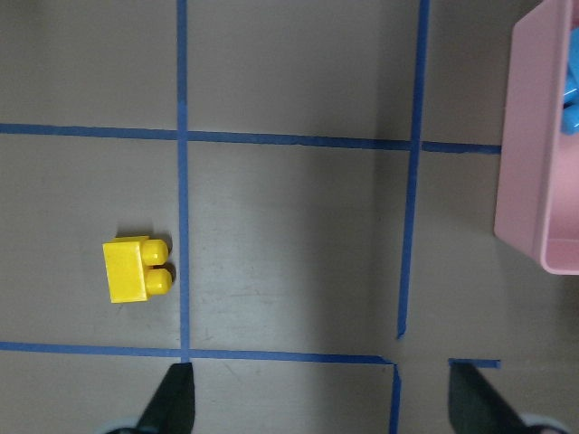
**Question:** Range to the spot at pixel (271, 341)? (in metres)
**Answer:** 0.472 m.

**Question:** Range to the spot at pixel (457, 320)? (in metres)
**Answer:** 0.469 m.

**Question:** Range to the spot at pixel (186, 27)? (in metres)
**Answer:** 0.418 m.

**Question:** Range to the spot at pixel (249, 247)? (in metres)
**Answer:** 0.454 m.

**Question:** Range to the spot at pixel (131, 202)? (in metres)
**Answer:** 0.446 m.

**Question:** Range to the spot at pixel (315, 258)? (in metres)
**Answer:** 0.456 m.

